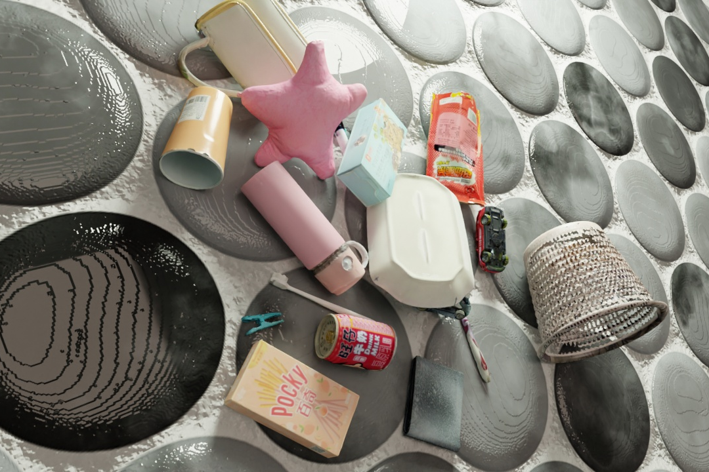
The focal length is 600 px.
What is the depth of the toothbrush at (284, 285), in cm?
84.1
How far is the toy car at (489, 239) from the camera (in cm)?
106.4
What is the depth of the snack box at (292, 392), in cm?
75.5
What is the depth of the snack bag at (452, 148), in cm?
108.9
